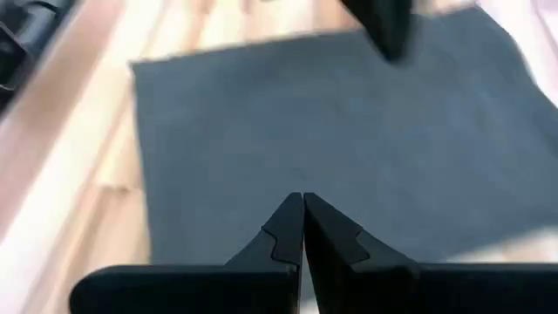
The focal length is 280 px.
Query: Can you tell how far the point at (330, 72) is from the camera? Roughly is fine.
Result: Roughly 271 millimeters.
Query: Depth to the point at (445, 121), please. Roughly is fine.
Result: Roughly 254 millimeters.
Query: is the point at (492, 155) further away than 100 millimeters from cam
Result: Yes.
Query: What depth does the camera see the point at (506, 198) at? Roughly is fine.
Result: Roughly 227 millimeters.
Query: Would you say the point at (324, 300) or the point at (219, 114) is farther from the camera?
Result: The point at (219, 114).
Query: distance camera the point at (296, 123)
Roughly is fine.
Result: Roughly 246 millimeters.
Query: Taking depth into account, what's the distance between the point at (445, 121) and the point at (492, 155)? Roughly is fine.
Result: Roughly 47 millimeters.
